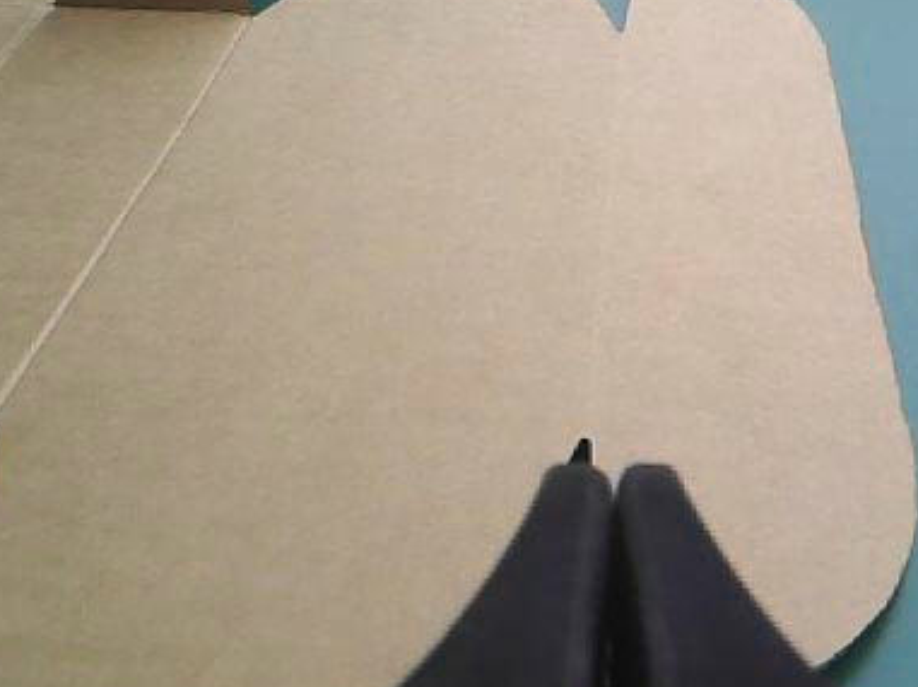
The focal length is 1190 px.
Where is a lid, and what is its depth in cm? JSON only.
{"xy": [504, 271], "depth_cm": 42.0}
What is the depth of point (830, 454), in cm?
35.9
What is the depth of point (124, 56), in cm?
52.1
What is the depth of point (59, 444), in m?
0.35
